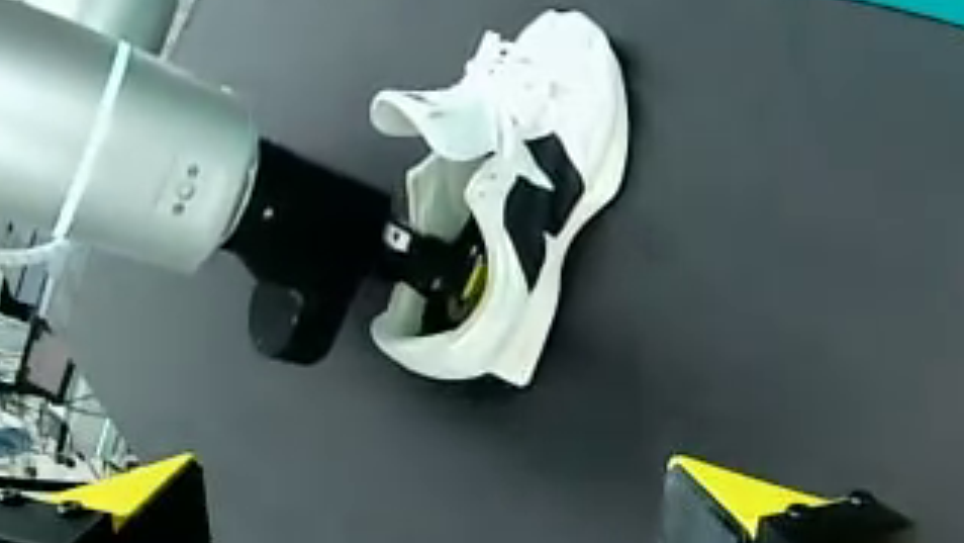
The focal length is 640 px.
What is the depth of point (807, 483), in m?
0.322
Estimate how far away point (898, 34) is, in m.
0.346
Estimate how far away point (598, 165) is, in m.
0.439
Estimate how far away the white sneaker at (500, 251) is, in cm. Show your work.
Physical size ≈ 24.4 cm
Edge pixels: (497, 38), (502, 378)
Size in the image = sqrt((502 - 497)^2 + (378 - 38)^2) = 340 px
Distance = focal length * physical size / size in the image = 640 * 24.4 / 340 = 45.9 cm
